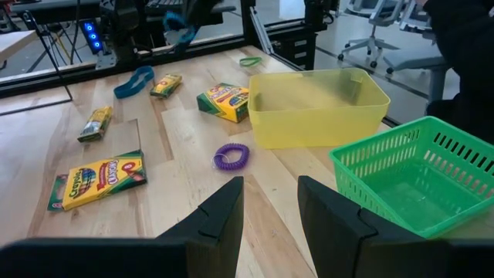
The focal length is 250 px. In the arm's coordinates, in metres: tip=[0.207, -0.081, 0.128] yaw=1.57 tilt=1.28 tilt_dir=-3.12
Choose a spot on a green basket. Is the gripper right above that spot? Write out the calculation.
Green basket: at (414, 172)
Spot straight below the gripper: below the image
Gap right in the image: about 0.183 m
Gap up in the image: about 0.148 m
Image right, in the arm's axes = (cos(yaw), sin(yaw)) = (cos(1.57), sin(1.57)) = (0.001, 1.000)
Image up, in the arm's axes = (-sin(yaw), cos(yaw)) = (-1.000, 0.001)
Move = gap right * image right + gap up * image up = 0.183 * (0.001, 1.000) + 0.148 * (-1.000, 0.001) = (-0.148, 0.183) m
Target = tip + move = (0.207, -0.081) + (-0.148, 0.183) = (0.059, 0.102) m
Length of the move = sqrt((-0.148)^2 + 0.183^2) = 0.235 m
Lined up (within 0.02 m)? 0.235 >= 0.02, so no
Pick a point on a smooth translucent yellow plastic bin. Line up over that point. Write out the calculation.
Smooth translucent yellow plastic bin: at (321, 99)
Spot straight below the gripper: below the image
Gap right in the image: about 0.106 m
Gap up in the image: about 0.322 m
Image right, in the arm's axes = (cos(yaw), sin(yaw)) = (cos(1.57), sin(1.57)) = (0.001, 1.000)
Image up, in the arm's axes = (-sin(yaw), cos(yaw)) = (-1.000, 0.001)
Move = gap right * image right + gap up * image up = 0.106 * (0.001, 1.000) + 0.322 * (-1.000, 0.001) = (-0.322, 0.106) m
Target = tip + move = (0.207, -0.081) + (-0.322, 0.106) = (-0.115, 0.025) m
Length of the move = sqrt((-0.322)^2 + 0.106^2) = 0.339 m
Lined up already (within 0.02 m)? 0.339 >= 0.02, so no
